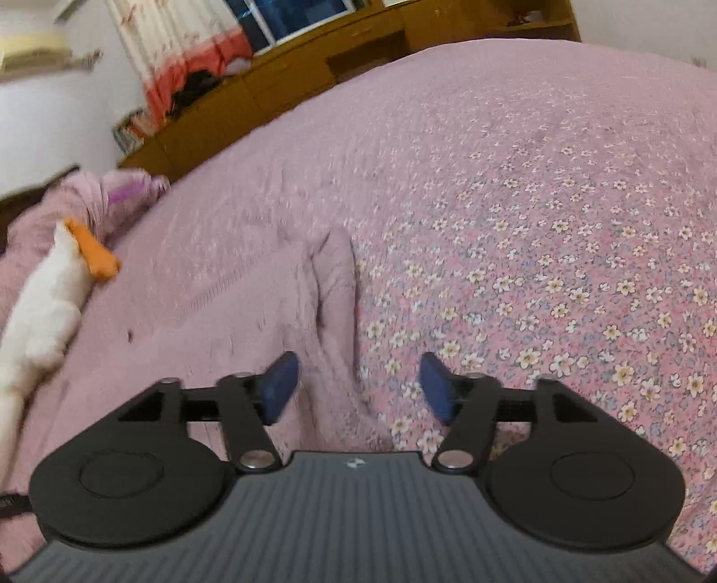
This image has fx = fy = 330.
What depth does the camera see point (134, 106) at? Somewhere near 2.025m.
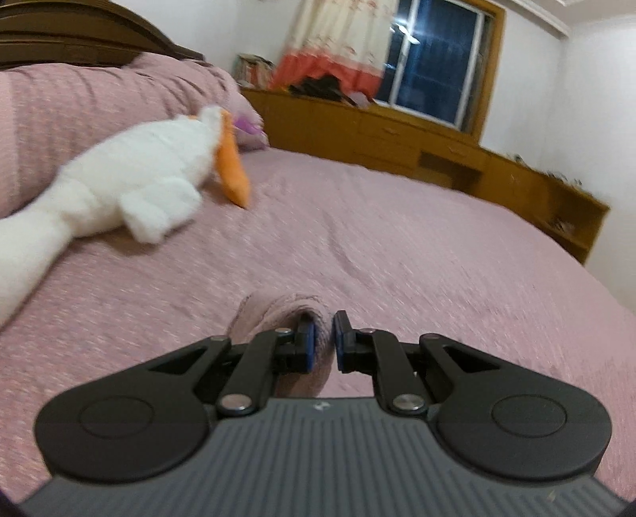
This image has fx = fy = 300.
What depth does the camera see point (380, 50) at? Somewhere near 2.211m.
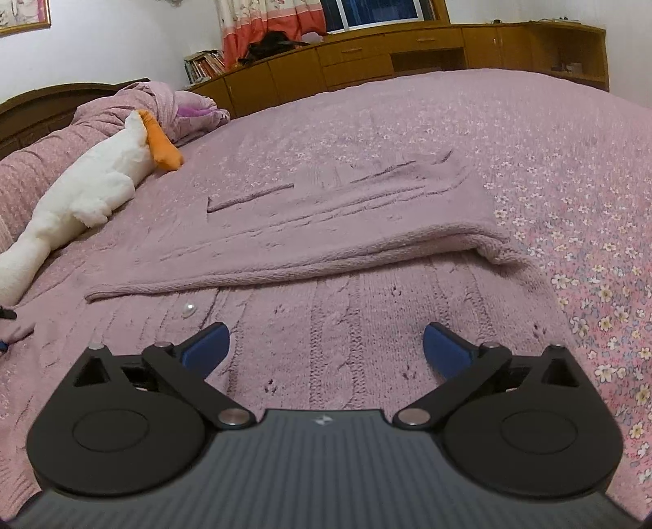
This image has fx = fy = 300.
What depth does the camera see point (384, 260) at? Somewhere near 0.182m.
